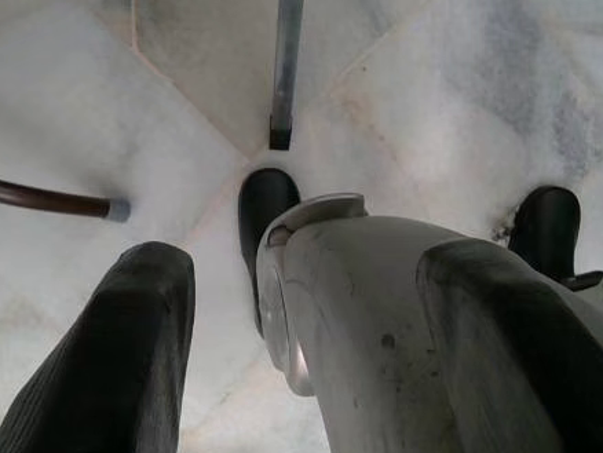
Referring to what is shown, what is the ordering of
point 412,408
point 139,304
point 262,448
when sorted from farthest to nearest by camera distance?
1. point 262,448
2. point 412,408
3. point 139,304

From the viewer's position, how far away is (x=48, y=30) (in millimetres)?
577

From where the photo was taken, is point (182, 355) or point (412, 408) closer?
point (182, 355)

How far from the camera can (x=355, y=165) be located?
2.060 feet

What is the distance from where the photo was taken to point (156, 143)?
0.60m

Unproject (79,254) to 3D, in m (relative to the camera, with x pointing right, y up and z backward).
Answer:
(-0.248, -0.031, -0.610)

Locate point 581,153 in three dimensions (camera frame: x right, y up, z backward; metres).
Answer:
(0.317, 0.083, -0.652)

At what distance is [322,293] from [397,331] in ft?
0.17

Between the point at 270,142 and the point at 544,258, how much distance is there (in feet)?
1.09

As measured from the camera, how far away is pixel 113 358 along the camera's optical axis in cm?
6.2

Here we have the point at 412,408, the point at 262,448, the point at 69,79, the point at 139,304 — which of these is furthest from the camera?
the point at 262,448

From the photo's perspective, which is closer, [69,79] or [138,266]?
[138,266]

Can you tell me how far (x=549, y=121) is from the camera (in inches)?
25.34

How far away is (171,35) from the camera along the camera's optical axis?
23.19 inches

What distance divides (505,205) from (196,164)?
35.4cm

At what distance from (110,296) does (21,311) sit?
61.9 cm

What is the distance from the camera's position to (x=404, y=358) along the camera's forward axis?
126 mm

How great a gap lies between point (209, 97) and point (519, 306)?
1.842 ft

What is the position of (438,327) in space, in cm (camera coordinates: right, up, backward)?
(2.3, -1.7, -9.6)

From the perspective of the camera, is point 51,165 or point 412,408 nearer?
point 412,408

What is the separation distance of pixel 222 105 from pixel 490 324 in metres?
0.56

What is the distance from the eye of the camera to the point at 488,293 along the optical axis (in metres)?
0.08

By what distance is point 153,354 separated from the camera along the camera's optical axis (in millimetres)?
64
